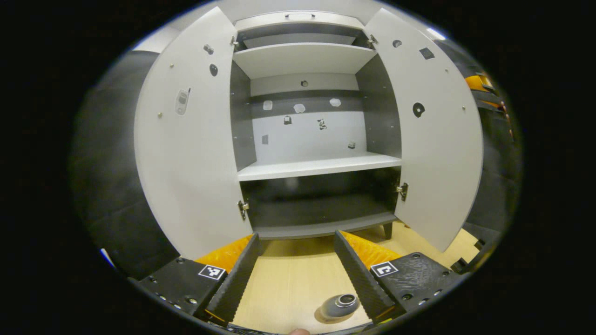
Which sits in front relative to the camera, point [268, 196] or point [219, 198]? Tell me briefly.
Point [219, 198] is nearer the lens.
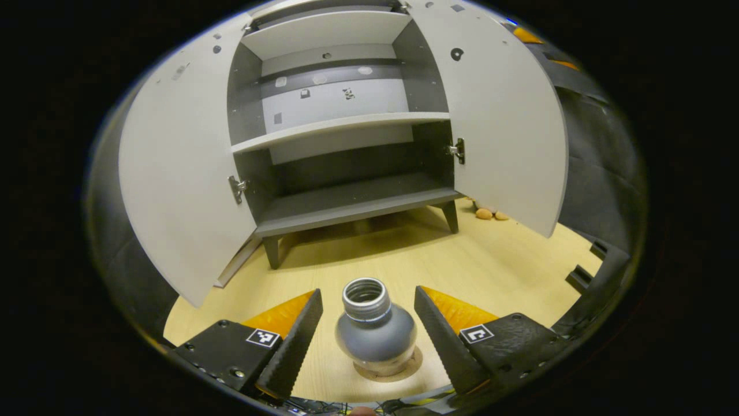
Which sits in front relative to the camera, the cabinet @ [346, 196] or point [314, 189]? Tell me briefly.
The cabinet @ [346, 196] is nearer the lens.
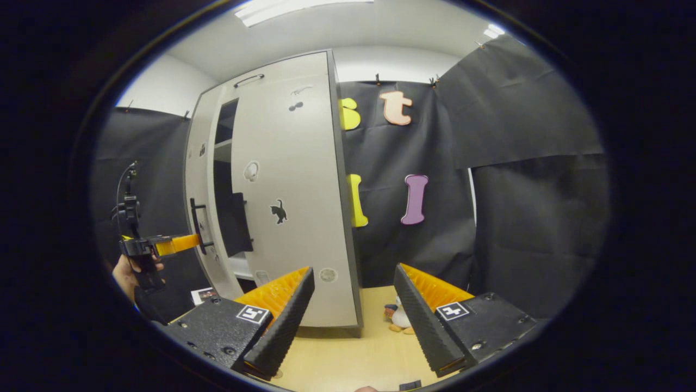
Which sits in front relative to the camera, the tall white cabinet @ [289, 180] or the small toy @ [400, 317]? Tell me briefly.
The tall white cabinet is nearer the lens.
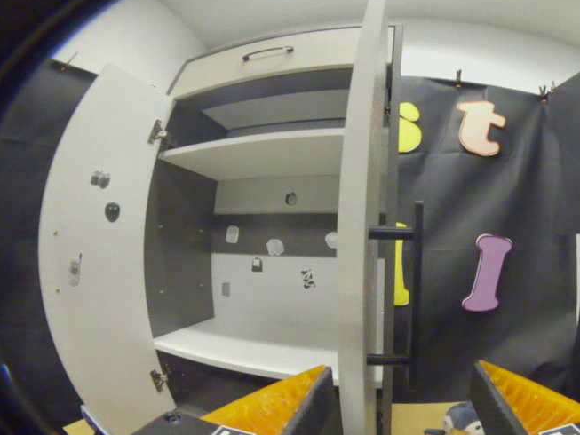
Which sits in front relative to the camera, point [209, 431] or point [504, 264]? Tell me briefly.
Point [209, 431] is nearer the lens.
